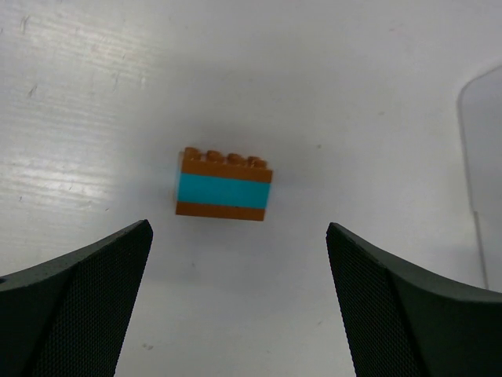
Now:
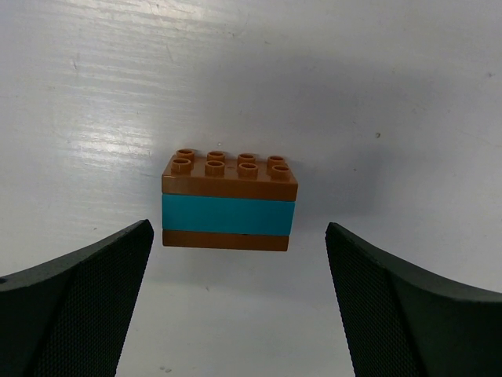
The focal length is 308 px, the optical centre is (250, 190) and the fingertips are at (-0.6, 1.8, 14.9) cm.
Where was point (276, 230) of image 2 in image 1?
[257, 204]
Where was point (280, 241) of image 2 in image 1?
[259, 213]
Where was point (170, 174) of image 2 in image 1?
[189, 159]
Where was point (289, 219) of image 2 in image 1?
[265, 196]
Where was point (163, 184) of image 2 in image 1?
[183, 166]
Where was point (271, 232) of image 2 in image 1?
[254, 206]
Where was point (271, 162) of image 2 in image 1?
[251, 158]
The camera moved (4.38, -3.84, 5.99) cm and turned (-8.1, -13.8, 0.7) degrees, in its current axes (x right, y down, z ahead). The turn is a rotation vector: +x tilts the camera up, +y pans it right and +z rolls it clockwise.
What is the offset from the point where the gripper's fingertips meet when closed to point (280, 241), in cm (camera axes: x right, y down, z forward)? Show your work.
In image 1: (259, 213)
Lens distortion: small
With the camera's turn undone = (259, 213) rotated by (8.1, 13.8, -0.7) degrees = (335, 169)
Parallax in y = 169 − 241 = -72 px
Pixels from centre = 169 − 190 = -21 px
Depth = (focal length × move down − pixels from centre × move ahead) / parallax = (308 × (-3.84) − (-21) × 5.99) / (-72) = (-1182.72 − (-125.79)) / (-72) = -1056.93 / (-72) = 14.7 cm
Right of the camera = (x − centre x) × depth / focal length = (280 − 250) × 14.7 / 308 = 1.4 cm
Down from the camera = (y − centre y) × depth / focal length = (241 − 190) × 14.7 / 308 = 2.4 cm
Offset = (right, down, depth) − fingertips = (1.4, 2.4, 14.7) − (-0.6, 1.8, 14.9) = (2.0, 0.6, -0.2) cm
Between the fingers? maybe
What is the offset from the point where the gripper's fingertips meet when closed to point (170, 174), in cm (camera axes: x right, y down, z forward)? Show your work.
In image 1: (189, 159)
Lens distortion: small
With the camera's turn undone = (189, 159) rotated by (8.1, 13.8, -0.7) degrees = (263, 115)
Parallax in x = 263 − 170 = 93 px
Pixels from centre = 263 − 250 = 13 px
Depth = (focal length × move right − pixels from centre × move ahead) / parallax = (308 × 4.38 − 13 × 5.99) / 93 = (1349.04 − 77.87) / 93 = 1271.17 / 93 = 13.7 cm
Right of the camera = (x − centre x) × depth / focal length = (170 − 250) × 13.7 / 308 = -3.6 cm
Down from the camera = (y − centre y) × depth / focal length = (174 − 190) × 13.7 / 308 = -0.7 cm
Offset = (right, down, depth) − fingertips = (-3.6, -0.7, 13.7) − (-0.6, 1.8, 14.9) = (-3.0, -2.5, -1.2) cm
Between the fingers? no
